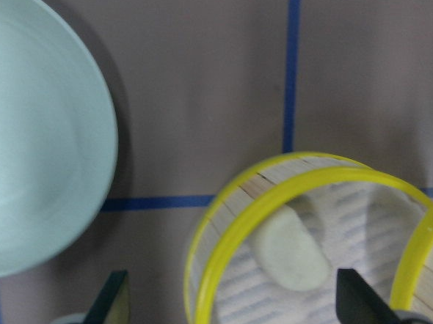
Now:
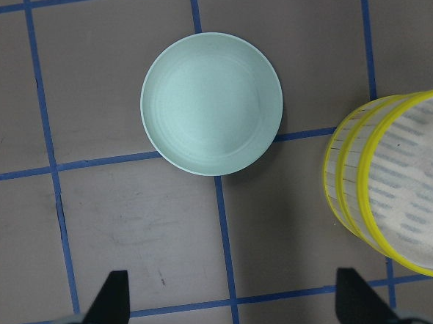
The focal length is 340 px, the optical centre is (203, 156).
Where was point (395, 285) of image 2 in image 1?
out of view
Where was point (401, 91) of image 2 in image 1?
[332, 145]
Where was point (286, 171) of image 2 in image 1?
[122, 264]
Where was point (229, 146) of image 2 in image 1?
[10, 212]
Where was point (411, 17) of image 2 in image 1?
[368, 21]
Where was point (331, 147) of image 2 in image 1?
[202, 235]
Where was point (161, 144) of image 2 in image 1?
out of view
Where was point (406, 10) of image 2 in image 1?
[363, 8]
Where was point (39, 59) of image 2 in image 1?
out of view
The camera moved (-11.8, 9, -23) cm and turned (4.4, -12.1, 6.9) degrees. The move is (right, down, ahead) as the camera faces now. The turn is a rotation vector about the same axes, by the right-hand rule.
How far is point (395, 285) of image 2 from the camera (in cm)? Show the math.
Same point in image 1: out of view, so can't triangulate
Depth by eye ~ 51.4 cm
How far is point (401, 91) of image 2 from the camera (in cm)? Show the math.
Same point in image 1: (332, 145)
Lens distortion: small
Corrected for the turn = (332, 145) rotated by (-4.4, 12.1, -6.9) degrees = (421, 150)
Shift in y = 150 - 91 = 59 px
Pixels from centre = 150 - 156 = -6 px
Depth = (focal length * move down - pixels from centre * move ahead) / shift = (340 * 9 - (-6) * (-23)) / 59 = (3060 - 138) / 59 = 2922 / 59 = 49.5 cm
